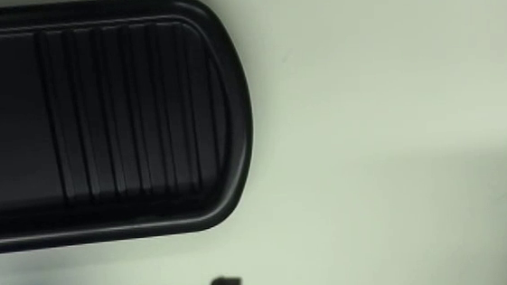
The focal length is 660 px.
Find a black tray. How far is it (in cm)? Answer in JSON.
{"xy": [40, 125], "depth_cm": 45.0}
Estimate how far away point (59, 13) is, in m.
0.422
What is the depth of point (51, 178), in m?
0.462
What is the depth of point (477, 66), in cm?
47.6
